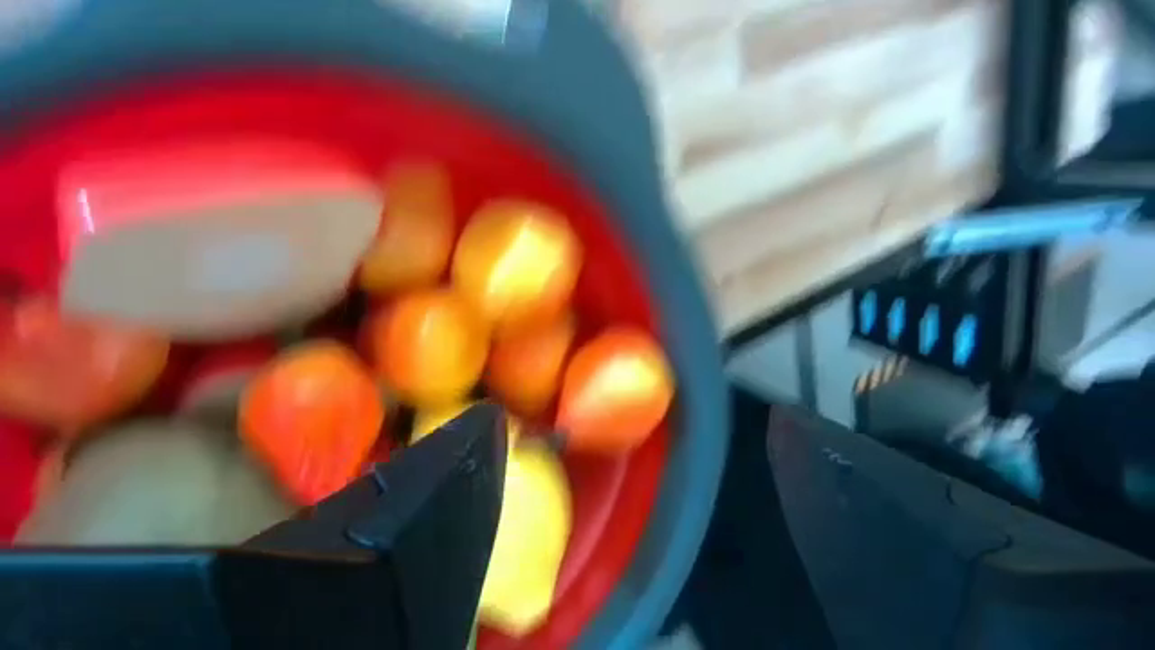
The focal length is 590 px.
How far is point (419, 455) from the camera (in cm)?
7.9
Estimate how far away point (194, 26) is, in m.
0.091
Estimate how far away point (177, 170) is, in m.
0.105
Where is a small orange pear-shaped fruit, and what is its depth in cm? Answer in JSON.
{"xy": [518, 246], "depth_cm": 14.1}
